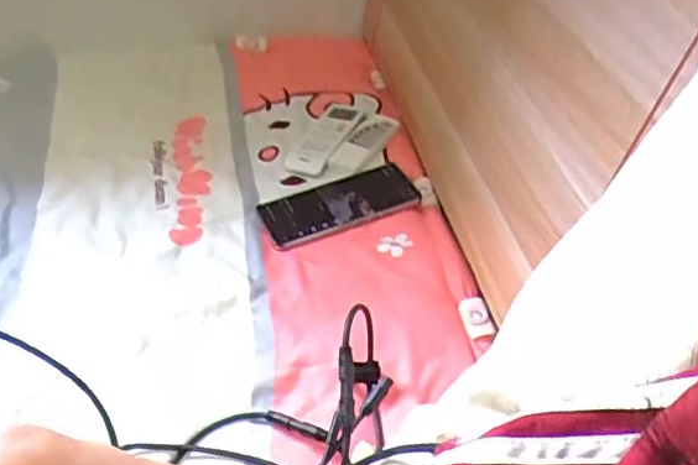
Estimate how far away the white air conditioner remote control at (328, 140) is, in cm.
83.3
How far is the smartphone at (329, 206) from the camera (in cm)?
75.9
